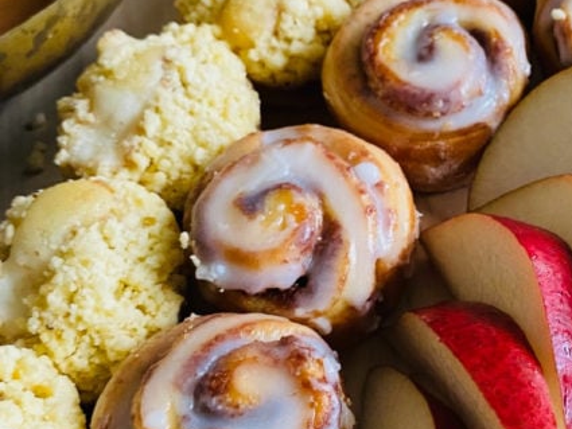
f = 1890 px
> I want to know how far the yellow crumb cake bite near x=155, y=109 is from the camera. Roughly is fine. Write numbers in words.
Sixteen inches
